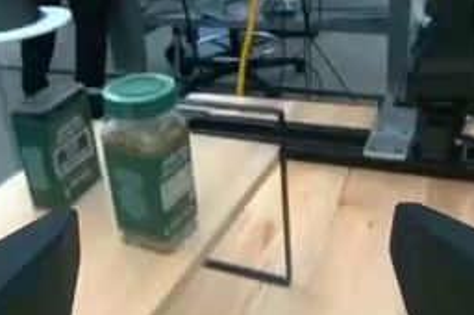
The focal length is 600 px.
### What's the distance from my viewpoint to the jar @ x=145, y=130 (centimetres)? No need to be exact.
about 36 centimetres

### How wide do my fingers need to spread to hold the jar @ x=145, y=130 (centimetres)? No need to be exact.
about 5 centimetres

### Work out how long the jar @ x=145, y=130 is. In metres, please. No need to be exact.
about 0.11 metres

